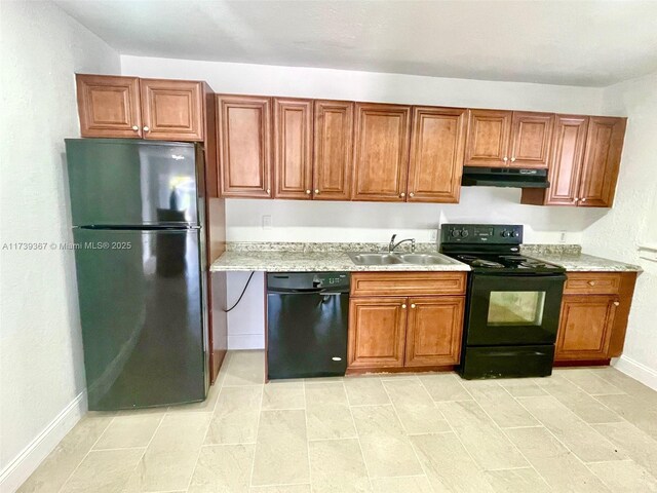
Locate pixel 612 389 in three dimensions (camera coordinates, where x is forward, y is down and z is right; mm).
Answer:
(2645, 1116, 2211)

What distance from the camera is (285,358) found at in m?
2.59

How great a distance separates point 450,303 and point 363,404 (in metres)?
1.01

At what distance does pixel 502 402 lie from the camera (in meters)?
2.46

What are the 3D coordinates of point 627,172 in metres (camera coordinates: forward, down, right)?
(2.87, -0.63, 2.53)

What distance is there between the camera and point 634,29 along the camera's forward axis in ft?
6.46

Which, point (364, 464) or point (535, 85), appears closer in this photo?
point (364, 464)

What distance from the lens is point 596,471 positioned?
73.3 inches

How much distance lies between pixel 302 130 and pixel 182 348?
1.76 meters

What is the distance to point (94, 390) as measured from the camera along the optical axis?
7.18 feet

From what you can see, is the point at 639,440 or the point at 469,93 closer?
the point at 639,440

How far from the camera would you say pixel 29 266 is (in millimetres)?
1770

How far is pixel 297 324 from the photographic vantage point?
2539 mm

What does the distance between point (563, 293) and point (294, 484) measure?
2.45 meters

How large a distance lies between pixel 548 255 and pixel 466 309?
127 centimetres

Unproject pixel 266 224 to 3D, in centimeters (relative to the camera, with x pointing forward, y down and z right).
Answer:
(298, -19, -54)

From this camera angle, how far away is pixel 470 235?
3076mm

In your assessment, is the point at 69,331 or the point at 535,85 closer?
the point at 69,331

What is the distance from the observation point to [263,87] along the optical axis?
9.21 ft

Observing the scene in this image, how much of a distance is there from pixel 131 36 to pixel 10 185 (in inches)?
52.1

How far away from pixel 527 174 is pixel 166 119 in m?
2.77
